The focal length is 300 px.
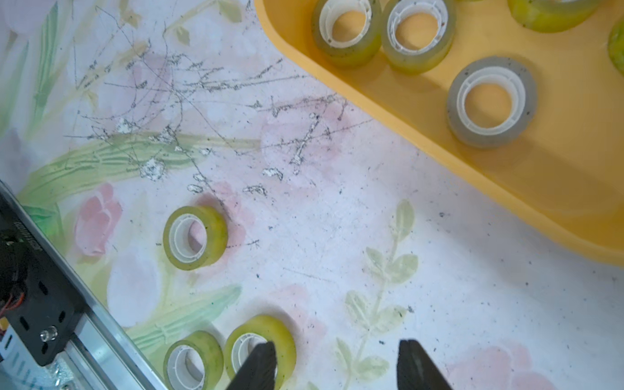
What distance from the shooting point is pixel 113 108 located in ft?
0.977

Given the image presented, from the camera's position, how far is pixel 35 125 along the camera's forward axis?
0.337m

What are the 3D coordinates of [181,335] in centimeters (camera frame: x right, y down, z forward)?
(-10.6, 10.8, 26.2)

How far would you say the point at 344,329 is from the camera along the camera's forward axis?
21.2 centimetres

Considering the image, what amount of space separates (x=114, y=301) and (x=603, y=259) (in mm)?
348

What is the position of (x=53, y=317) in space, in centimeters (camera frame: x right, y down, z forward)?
(-23.8, 10.5, 30.2)

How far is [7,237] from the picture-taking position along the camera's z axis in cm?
31.9

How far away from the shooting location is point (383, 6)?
0.677 feet

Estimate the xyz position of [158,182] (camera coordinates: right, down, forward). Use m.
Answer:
(-0.132, -0.011, 0.276)

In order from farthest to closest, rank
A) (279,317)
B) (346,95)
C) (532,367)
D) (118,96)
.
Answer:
(118,96), (279,317), (532,367), (346,95)

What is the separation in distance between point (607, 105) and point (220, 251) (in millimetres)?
268

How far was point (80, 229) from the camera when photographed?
12.15 inches

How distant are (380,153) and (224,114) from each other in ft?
0.434

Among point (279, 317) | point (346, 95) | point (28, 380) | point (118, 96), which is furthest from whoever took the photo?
point (28, 380)

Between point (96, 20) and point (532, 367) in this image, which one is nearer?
point (532, 367)

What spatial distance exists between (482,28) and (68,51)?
0.383 meters

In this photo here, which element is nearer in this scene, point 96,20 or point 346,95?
point 346,95

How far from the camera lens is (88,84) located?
0.311 m

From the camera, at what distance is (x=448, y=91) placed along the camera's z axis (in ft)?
0.574

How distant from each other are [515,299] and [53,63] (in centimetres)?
45.7

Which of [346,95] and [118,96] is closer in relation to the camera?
[346,95]

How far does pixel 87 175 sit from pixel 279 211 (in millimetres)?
206

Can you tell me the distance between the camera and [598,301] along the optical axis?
0.160 metres
